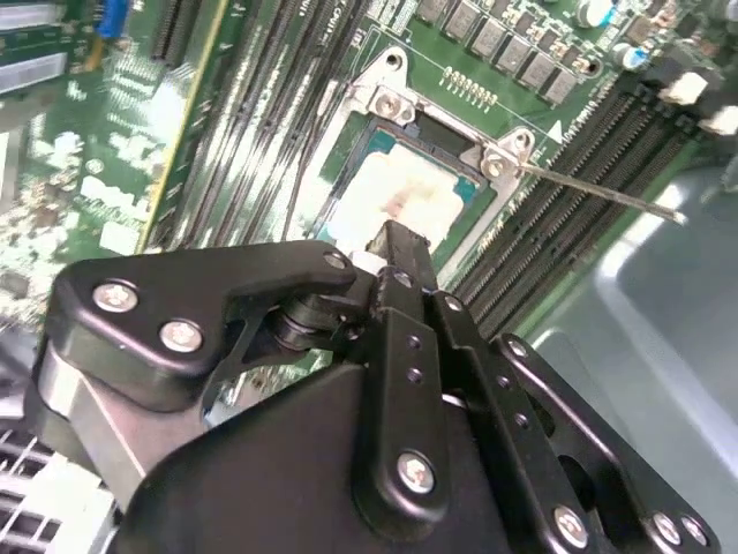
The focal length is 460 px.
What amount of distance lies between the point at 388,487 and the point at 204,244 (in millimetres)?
157

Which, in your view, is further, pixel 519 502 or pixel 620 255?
pixel 620 255

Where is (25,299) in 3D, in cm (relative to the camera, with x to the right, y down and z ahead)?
(-15.9, 1.2, 21.0)

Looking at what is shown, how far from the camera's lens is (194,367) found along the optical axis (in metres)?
0.066

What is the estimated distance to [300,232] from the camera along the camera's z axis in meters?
0.189

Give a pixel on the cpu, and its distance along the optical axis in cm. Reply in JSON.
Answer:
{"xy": [392, 191], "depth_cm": 17.5}

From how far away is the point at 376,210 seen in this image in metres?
0.179

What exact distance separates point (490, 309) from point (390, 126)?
0.320 ft

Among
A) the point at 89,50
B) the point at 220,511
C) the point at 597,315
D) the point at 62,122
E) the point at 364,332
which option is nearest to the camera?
the point at 220,511

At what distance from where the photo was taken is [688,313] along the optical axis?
0.157 m

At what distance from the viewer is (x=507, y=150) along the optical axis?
0.171m

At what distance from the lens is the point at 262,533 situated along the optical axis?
0.052 metres

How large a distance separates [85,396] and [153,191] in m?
0.135

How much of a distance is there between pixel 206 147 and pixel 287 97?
36 millimetres

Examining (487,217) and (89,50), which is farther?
(487,217)

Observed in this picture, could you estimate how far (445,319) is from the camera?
118 millimetres

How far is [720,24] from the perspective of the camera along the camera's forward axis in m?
0.152

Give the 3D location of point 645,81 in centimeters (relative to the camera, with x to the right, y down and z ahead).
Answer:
(9.2, -6.4, 14.9)
